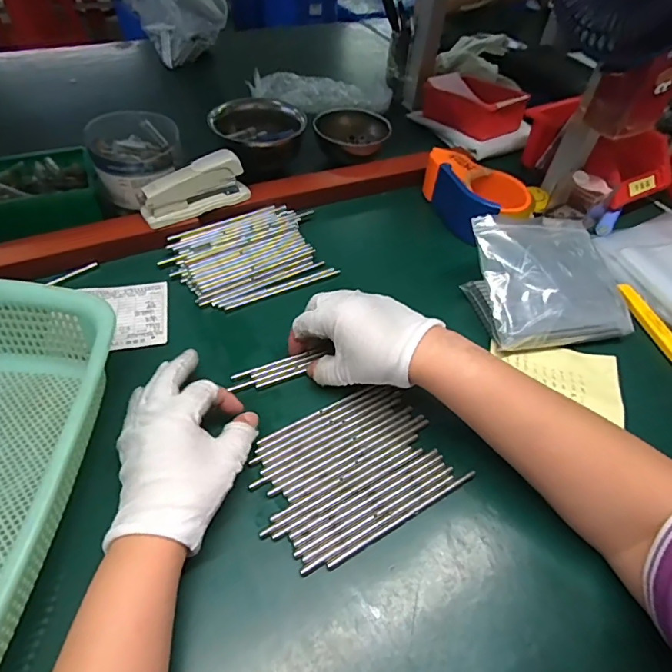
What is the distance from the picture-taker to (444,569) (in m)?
0.32

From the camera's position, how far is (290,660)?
0.28m

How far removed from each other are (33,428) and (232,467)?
18.0 cm

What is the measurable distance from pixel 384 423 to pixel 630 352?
280 millimetres

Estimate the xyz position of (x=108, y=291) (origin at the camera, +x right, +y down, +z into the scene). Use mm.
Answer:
(-234, -46, 468)

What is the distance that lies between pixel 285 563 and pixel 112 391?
20.3 cm

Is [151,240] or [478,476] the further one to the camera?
[151,240]

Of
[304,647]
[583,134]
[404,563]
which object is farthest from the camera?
[583,134]

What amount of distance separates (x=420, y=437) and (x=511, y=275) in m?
0.19

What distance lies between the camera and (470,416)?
343 mm

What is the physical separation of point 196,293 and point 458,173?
34.4cm

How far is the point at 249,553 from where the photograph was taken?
1.034 feet

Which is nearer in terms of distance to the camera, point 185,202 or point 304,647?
point 304,647

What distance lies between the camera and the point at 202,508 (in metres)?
0.29

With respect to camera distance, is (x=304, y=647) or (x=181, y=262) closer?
(x=304, y=647)

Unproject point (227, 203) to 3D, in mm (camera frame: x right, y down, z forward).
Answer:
(-128, -157, 538)

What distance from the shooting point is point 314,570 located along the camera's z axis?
0.31 m

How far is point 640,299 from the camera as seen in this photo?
0.50 meters

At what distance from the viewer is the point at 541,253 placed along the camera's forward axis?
0.46 meters

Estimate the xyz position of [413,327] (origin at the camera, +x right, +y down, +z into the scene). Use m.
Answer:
(0.061, -0.007, 0.361)

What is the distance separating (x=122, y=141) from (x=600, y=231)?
59.2cm

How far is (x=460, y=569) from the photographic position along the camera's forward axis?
31.8cm

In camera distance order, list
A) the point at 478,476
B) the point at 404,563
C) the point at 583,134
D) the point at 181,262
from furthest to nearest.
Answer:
the point at 583,134 → the point at 181,262 → the point at 478,476 → the point at 404,563
